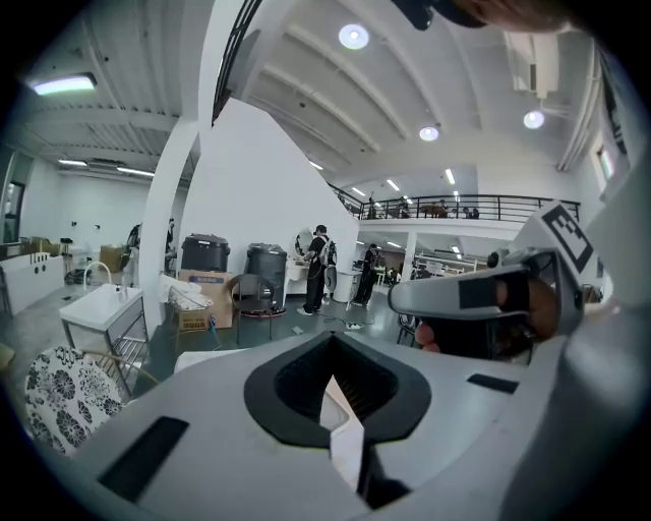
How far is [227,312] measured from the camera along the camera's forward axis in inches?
61.10

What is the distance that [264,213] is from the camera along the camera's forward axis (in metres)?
2.498

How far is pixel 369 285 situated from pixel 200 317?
10.333ft

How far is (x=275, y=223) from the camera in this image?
2.649 m

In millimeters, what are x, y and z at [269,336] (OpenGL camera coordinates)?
(-692, -915, -1642)

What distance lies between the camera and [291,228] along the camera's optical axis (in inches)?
113.19

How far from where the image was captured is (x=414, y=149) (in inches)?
184.83

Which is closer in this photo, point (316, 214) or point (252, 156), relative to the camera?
point (252, 156)

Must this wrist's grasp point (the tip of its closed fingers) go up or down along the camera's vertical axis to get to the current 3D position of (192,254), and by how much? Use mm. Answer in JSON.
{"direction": "up", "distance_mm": 99}

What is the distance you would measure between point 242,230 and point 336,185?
6.760m

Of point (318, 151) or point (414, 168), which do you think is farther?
point (318, 151)

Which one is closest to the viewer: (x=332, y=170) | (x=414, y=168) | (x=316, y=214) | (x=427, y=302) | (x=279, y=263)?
(x=427, y=302)

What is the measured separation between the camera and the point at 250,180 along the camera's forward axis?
225.5cm

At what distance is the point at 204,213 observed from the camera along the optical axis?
189.6 centimetres

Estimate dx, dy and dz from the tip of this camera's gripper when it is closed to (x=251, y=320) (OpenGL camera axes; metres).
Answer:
(-1.046, -0.784, -1.791)

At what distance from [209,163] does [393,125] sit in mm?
5955

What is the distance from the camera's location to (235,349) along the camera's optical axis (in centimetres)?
127.1

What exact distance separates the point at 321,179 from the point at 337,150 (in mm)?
4175

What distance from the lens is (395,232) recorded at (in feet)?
17.146

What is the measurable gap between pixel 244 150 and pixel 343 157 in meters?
5.767

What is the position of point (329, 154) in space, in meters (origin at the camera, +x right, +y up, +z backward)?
(0.067, 5.004, -6.499)

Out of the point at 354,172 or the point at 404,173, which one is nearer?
the point at 404,173

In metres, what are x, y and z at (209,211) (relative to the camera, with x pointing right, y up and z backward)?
(-1.789, 0.724, -1.930)

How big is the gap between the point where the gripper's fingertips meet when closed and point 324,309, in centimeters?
291.1

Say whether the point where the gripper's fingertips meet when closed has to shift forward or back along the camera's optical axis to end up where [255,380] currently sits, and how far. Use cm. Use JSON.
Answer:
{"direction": "back", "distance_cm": 4.2}

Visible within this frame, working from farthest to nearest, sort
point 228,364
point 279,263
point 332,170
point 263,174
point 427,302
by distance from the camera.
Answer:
1. point 332,170
2. point 263,174
3. point 279,263
4. point 427,302
5. point 228,364

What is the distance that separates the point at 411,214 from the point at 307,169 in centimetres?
441.8
